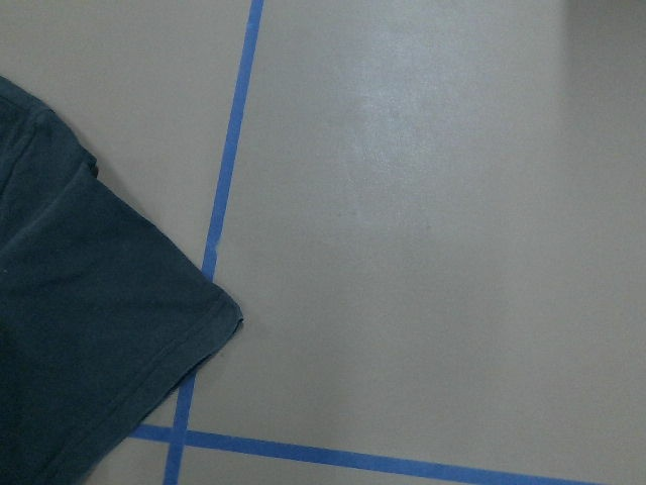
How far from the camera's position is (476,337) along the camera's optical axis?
32.5 cm

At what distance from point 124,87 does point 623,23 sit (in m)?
0.401

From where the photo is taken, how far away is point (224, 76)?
1.217ft

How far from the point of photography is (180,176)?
35.6 cm

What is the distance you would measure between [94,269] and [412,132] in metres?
0.257

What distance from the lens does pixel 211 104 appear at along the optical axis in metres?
0.367

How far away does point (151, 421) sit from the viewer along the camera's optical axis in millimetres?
320

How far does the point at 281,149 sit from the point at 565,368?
0.840ft

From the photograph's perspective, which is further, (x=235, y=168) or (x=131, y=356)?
(x=235, y=168)

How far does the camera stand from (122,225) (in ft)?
1.131

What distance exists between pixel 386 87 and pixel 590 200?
17.4 cm

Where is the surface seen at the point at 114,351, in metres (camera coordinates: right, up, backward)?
(-0.148, -0.077, -0.328)

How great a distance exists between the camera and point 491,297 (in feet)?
1.082

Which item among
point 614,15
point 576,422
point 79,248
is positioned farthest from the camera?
point 614,15

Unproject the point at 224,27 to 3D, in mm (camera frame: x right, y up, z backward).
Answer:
(-81, 174, -380)

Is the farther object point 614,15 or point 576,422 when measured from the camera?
point 614,15

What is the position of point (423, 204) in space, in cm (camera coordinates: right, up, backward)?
(7.3, 2.7, -34.5)

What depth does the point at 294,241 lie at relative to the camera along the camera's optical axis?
13.49 inches

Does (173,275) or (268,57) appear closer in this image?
(173,275)

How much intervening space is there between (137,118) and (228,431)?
0.804 feet

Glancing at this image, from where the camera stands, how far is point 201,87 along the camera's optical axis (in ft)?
1.213

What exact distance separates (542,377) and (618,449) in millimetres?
65

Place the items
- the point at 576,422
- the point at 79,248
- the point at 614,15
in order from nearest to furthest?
the point at 576,422 < the point at 79,248 < the point at 614,15
